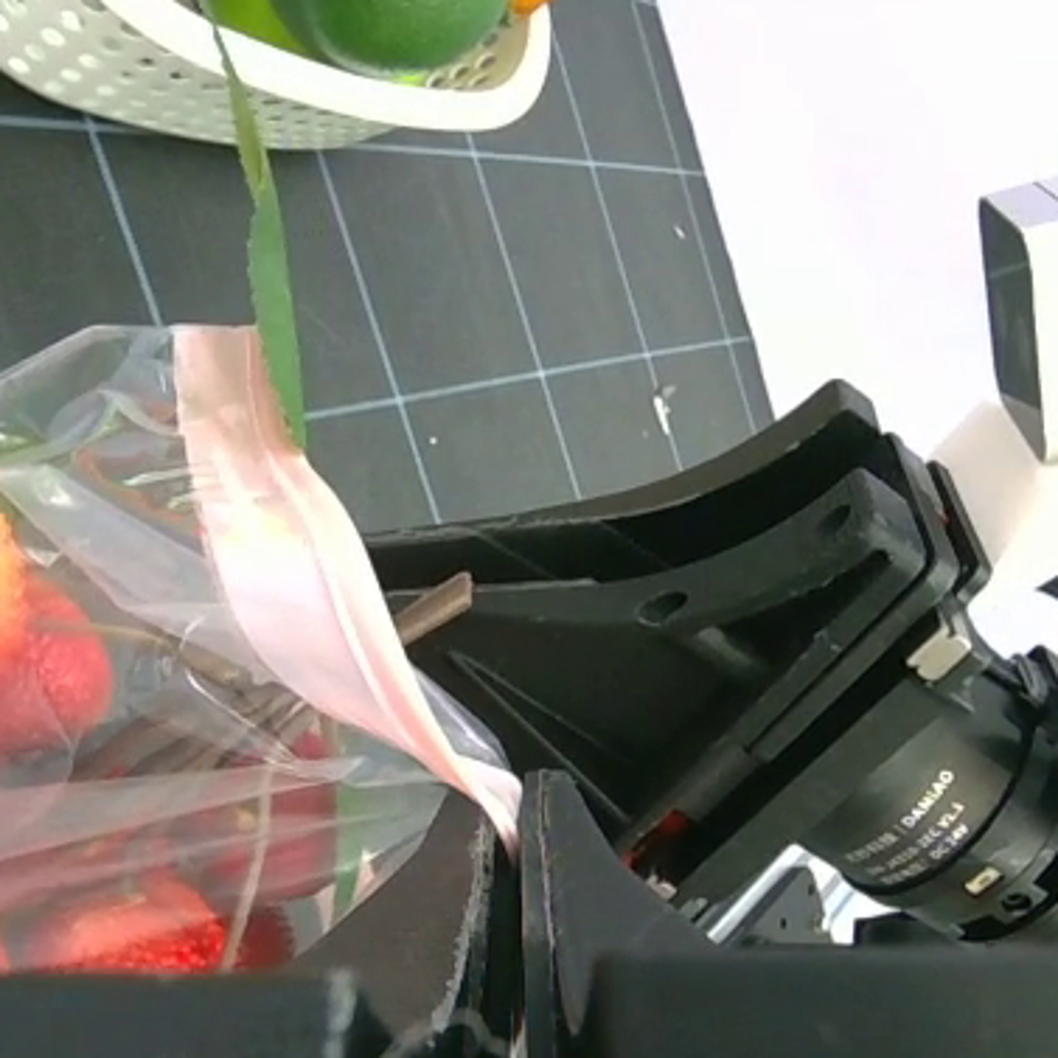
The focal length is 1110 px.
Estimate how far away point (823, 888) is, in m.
0.663
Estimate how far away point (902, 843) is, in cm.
22.0
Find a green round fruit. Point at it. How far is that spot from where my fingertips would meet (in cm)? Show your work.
Where the fingertips would meet: at (516, 789), depth: about 14.9 cm
Green round fruit: at (374, 23), depth: about 32.3 cm
Forward = object depth - fingertip depth = 32.3 - 14.9 = 17.4 cm
Right of the fingertips: about -4.6 cm
Down from the fingertips: about -20.4 cm
Distance = sqrt(forward^2 + right^2 + down^2) = sqrt(17.4^2 + (-4.6)^2 + (-20.4)^2) = 27.2 cm
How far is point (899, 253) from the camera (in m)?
0.708
